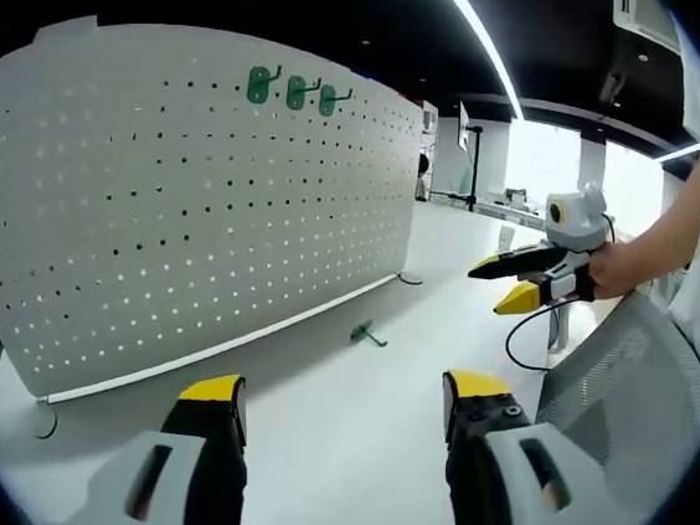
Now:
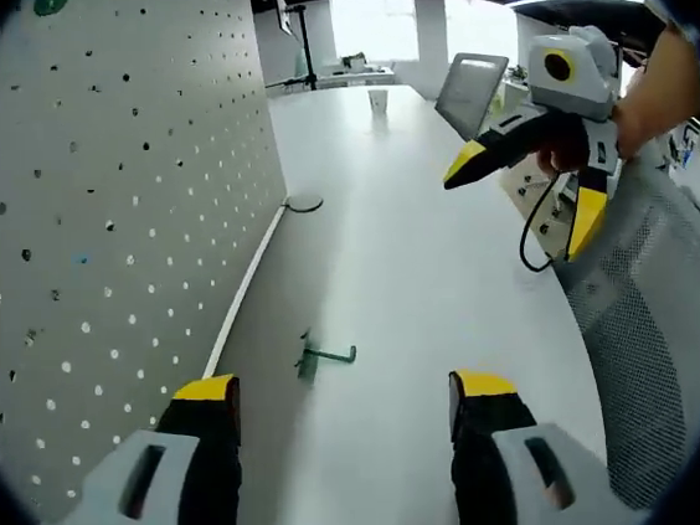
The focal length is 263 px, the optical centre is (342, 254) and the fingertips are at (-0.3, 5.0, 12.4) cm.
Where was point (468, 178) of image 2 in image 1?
[485, 275]
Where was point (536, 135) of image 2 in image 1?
[538, 261]
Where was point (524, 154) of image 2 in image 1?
[528, 272]
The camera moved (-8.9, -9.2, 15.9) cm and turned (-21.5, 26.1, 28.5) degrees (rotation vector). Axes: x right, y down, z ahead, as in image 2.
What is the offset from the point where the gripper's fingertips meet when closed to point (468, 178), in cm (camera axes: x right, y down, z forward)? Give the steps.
Match in image 1: (485, 275)
Lens distortion: too large to triangulate
Depth by eye ≈ 18.3 cm
Right of the camera ≈ 9.9 cm
Down from the camera ≈ -6.0 cm
Offset = (right, down, depth) - fingertips = (9.9, -6.0, 18.3) - (-0.3, 5.0, 12.4) = (10.2, -11.0, 5.9) cm
Between the fingers? no
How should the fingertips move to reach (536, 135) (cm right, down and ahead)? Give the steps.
Match in image 1: (538, 261)
Lens distortion: large, but it has little effect on this depth
Without the rotation = (538, 261) rotated by (21.5, -26.1, -28.5) degrees = (365, 108)
Parallax in x = 365 - 536 = -171 px
Pixels from centre = 365 - 342 = 23 px
Depth = (focal length * move right - pixels from centre * move ahead) / parallax = (263 * (-8.9) - 23 * 15.9) / (-171) = (-2340.7 - 365.7) / (-171) = -2706.4 / (-171) = 15.8 cm
Right of the camera ≈ 16.2 cm
Down from the camera ≈ -9.9 cm
Offset = (right, down, depth) - fingertips = (16.2, -9.9, 15.8) - (-0.3, 5.0, 12.4) = (16.5, -14.9, 3.4) cm
Between the fingers? no
